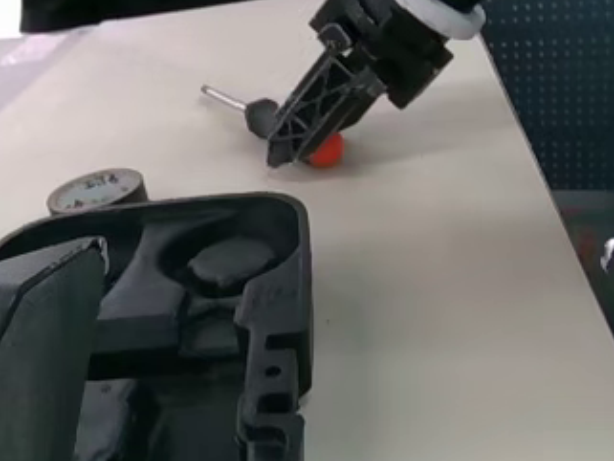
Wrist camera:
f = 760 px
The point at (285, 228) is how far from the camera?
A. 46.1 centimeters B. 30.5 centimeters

B

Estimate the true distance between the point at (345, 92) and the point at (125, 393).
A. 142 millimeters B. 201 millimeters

B

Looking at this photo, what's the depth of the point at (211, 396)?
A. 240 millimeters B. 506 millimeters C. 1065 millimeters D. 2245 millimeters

A

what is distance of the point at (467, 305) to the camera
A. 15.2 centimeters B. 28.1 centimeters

B

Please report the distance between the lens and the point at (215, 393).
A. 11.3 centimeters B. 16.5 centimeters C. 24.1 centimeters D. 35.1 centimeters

C

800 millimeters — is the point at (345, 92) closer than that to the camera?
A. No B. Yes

B

